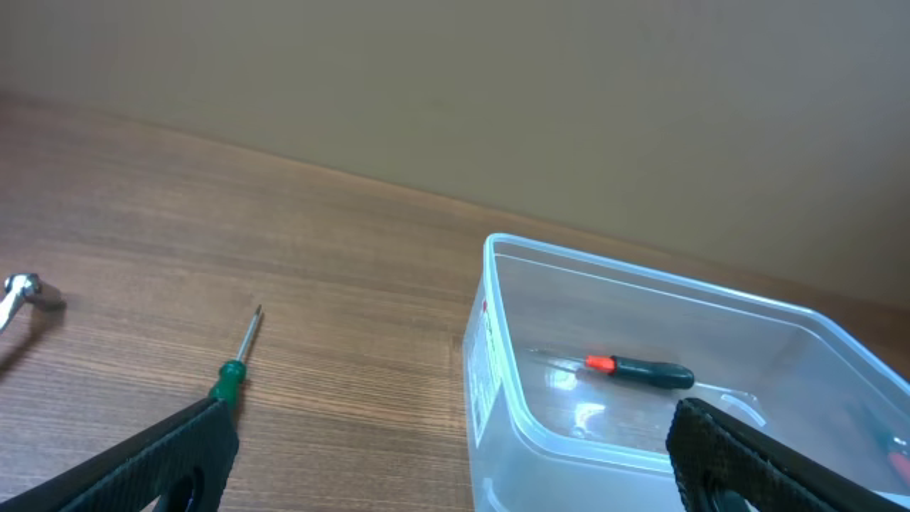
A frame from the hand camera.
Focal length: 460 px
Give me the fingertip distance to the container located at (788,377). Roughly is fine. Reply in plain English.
About 428 mm straight-line.
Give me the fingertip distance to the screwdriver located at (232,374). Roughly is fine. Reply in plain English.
About 227 mm straight-line.
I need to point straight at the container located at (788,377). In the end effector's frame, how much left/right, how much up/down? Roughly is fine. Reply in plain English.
To line the gripper up with the container located at (788,377) in its own frame, it should move 291 mm to the right and 198 mm down.
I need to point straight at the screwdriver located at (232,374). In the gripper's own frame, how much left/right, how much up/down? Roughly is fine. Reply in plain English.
It's 133 mm to the left and 112 mm down in the gripper's frame.
